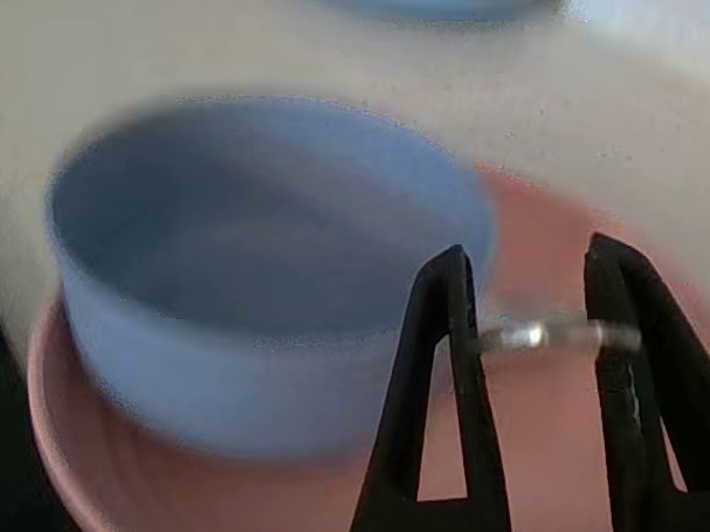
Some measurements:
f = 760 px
how far the spot at <308, 306> from the wide matte blue-grey bowl @ <254, 269>
Give it in centimetres.

2.0 centimeters.

Find the distance between the spot at <335, 398> and the spot at <124, 419>. Give it in centimetres.

6.4 centimeters.

Which of the spot at <335, 398> or the wide matte blue-grey bowl @ <254, 269> is the shorter distance from the camera?

The spot at <335, 398>.

Which would the camera see as farther away: the spot at <449, 180> or the spot at <557, 274>?

The spot at <557, 274>.

